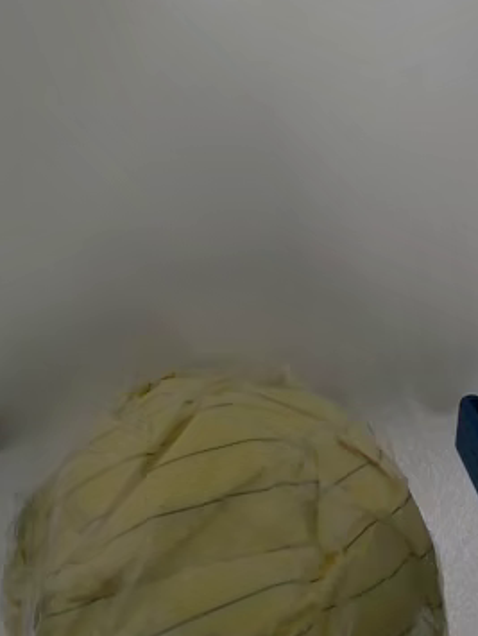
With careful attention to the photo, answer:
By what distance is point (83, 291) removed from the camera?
146 mm

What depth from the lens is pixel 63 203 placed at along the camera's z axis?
0.470 ft

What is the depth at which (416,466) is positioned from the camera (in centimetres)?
15.3

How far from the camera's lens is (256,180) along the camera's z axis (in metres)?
0.144

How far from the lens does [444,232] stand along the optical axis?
0.148m

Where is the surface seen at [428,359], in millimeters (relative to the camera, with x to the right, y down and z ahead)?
(40, 8, 151)

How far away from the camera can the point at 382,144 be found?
0.145 metres

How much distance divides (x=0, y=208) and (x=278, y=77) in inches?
2.50

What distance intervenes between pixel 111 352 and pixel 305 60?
73mm

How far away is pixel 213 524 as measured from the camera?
0.101 meters

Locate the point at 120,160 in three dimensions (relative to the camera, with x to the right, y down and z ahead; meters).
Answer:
(-0.024, -0.033, 0.143)

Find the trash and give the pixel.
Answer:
(226, 581)

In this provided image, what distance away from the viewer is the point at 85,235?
0.473ft

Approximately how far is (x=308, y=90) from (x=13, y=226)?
67mm

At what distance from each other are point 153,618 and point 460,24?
12.4cm
